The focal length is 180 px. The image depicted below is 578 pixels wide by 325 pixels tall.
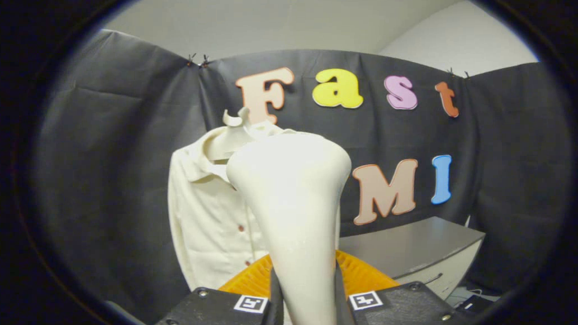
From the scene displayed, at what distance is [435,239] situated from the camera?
0.40 meters

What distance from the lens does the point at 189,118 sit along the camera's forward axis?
27.37 inches

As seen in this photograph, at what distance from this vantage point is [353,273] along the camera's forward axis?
0.09m

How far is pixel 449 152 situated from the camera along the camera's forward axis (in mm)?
681

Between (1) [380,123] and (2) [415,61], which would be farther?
(2) [415,61]

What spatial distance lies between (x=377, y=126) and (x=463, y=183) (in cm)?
67.9

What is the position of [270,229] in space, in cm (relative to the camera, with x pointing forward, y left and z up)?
(10.3, 1.2, -4.7)

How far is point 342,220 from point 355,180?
0.21 metres

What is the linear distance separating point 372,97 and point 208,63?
892 millimetres

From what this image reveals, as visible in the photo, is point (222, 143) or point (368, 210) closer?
point (222, 143)

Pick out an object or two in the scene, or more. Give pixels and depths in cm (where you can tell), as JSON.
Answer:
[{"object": "grey worktop", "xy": [417, 243], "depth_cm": 42.0}, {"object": "pale hanger", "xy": [242, 118]}, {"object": "shirt", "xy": [207, 215], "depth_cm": 35.5}, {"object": "steamer", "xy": [294, 215]}]

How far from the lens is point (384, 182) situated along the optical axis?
0.72m

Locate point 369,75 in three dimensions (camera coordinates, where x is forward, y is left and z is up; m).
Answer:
(0.737, -0.384, 0.513)

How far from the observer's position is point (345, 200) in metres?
0.74

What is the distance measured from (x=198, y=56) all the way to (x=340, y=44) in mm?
1666

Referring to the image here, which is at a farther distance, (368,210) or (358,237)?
(368,210)

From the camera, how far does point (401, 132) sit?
2.341ft

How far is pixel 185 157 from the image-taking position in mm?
387
